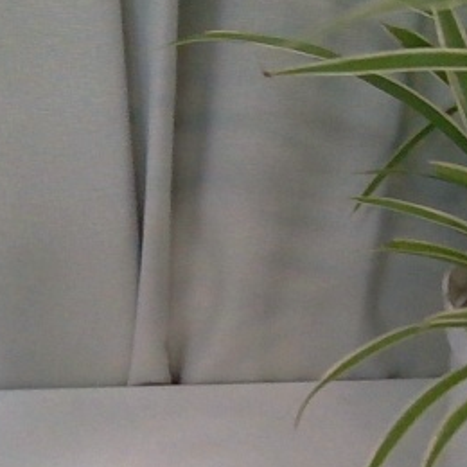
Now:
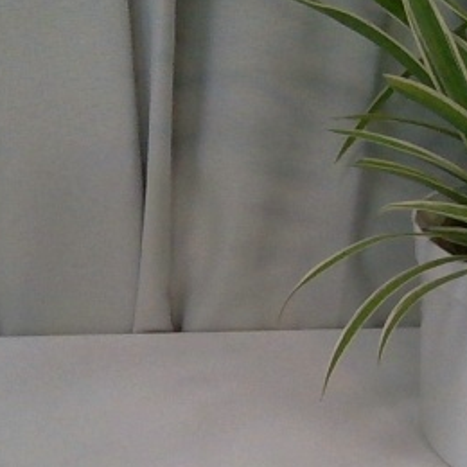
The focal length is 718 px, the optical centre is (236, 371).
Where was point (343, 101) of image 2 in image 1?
[363, 146]
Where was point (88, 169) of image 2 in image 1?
[79, 219]
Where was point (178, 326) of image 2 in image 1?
[177, 377]
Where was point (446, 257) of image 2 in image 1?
out of view
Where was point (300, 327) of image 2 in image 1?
[309, 378]
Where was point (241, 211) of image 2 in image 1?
[247, 260]
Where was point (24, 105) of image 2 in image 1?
[6, 150]
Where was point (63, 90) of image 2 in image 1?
[50, 135]
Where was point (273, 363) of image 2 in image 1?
[281, 424]
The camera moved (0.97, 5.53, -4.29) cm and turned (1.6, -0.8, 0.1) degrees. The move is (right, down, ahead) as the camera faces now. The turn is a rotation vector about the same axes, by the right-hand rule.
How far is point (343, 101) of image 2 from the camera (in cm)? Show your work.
In image 1: (363, 146)
Lens distortion: small
Corrected for the turn = (363, 146) rotated by (-1.6, 0.8, -0.1) degrees = (372, 167)
Disparity in y = 167 - 101 = 66 px
Pixels from centre = 167 - 371 = -204 px
Depth = (focal length * move down - pixels from centre * move ahead) / disparity = (718 * 5.53 - (-204) * (-4.29)) / 66 = (3970.54 - 875.16) / 66 = 3095.38 / 66 = 46.9 cm
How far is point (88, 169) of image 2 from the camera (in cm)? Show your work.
In image 1: (79, 219)
Lens distortion: small
Corrected for the turn = (79, 219) rotated by (-1.6, 0.8, -0.1) degrees = (90, 241)
Disparity in y = 241 - 169 = 72 px
Pixels from centre = 241 - 371 = -130 px
Depth = (focal length * move down - pixels from centre * move ahead) / disparity = (718 * 5.53 - (-130) * (-4.29)) / 72 = (3970.54 - 557.7) / 72 = 3412.84 / 72 = 47.4 cm
